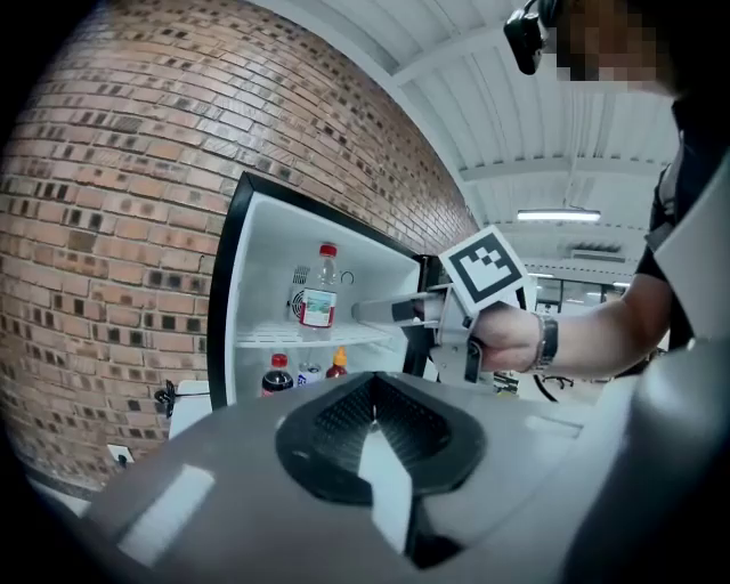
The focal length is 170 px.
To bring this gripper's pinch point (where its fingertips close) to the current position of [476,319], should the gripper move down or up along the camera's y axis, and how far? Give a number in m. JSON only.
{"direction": "up", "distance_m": 0.026}

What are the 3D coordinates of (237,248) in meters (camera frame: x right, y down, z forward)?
(-0.151, -0.047, 0.167)

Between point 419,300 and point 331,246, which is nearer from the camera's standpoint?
point 419,300

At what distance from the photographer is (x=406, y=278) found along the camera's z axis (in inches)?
17.09

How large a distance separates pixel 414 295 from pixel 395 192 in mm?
945

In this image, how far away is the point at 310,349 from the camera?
463 mm

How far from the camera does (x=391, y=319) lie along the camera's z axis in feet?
0.598

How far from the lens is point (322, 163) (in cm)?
59.5

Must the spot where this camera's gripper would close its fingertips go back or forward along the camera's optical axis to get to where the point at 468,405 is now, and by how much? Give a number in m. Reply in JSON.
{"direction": "back", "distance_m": 0.055}

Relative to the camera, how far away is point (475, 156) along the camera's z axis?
5.087 ft

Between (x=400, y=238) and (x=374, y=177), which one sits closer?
(x=374, y=177)

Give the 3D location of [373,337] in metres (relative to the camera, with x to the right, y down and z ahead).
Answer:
(0.011, 0.115, 0.398)

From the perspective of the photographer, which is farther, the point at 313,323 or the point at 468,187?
the point at 468,187

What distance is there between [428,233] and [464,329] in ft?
4.029

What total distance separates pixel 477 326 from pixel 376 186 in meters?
0.877

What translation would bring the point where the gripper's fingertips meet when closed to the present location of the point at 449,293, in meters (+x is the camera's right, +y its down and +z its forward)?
(0.068, -0.049, 0.043)

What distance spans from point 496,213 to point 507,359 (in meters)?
3.545

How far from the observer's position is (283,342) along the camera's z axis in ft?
0.825

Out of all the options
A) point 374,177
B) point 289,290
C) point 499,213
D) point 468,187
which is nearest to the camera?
point 289,290

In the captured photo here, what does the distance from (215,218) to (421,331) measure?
60.5 centimetres

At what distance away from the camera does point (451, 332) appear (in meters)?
0.148

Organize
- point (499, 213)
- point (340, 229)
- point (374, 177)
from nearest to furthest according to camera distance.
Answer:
point (340, 229) < point (374, 177) < point (499, 213)

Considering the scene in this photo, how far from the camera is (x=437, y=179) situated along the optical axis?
50.60 inches

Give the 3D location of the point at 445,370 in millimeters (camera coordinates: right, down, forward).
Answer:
(83, 89, 169)

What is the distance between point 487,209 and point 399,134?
8.224 feet

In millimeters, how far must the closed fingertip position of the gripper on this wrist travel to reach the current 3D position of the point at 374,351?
391

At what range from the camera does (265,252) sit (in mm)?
359
